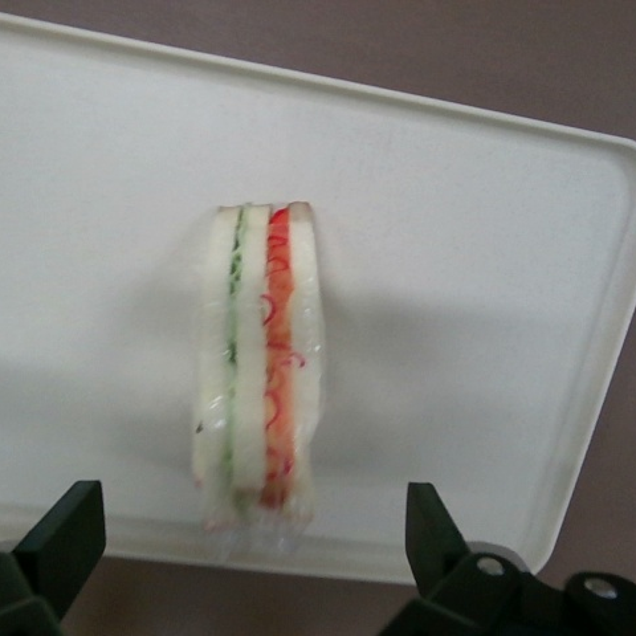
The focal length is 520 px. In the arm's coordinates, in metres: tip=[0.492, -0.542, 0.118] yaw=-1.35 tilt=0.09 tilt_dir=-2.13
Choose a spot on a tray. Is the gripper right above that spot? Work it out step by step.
Tray: pixel (29, 265)
Going straight down, the gripper lands at: (259, 439)
Gap right in the picture ≈ -0.113 m
Gap up in the picture ≈ 0.060 m
Picture right, in the arm's axes = (cos(yaw), sin(yaw)) = (cos(-1.35), sin(-1.35)) = (0.219, -0.976)
Picture up, in the arm's axes = (-sin(yaw), cos(yaw)) = (0.976, 0.219)
Move = gap right * picture right + gap up * picture up = -0.113 * (0.219, -0.976) + 0.060 * (0.976, 0.219) = (0.034, 0.123) m
New position = tip + move = (0.492, -0.542) + (0.034, 0.123) = (0.526, -0.419) m
Length of the move = sqrt(0.034^2 + 0.123^2) = 0.128 m
Lined up (within 0.02 m)? 0.128 >= 0.02, so no
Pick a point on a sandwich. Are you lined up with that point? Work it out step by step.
Sandwich: pixel (263, 371)
Going straight down, the gripper lands at: (259, 439)
Gap right in the picture ≈ 0.002 m
Gap up in the picture ≈ 0.024 m
Picture right, in the arm's axes = (cos(yaw), sin(yaw)) = (cos(-1.35), sin(-1.35)) = (0.219, -0.976)
Picture up, in the arm's axes = (-sin(yaw), cos(yaw)) = (0.976, 0.219)
Move = gap right * picture right + gap up * picture up = 0.002 * (0.219, -0.976) + 0.024 * (0.976, 0.219) = (0.024, 0.003) m
New position = tip + move = (0.492, -0.542) + (0.024, 0.003) = (0.516, -0.539) m
Length of the move = sqrt(0.024^2 + 0.003^2) = 0.024 m
Lined up (within 0.02 m)? 0.024 >= 0.02, so no
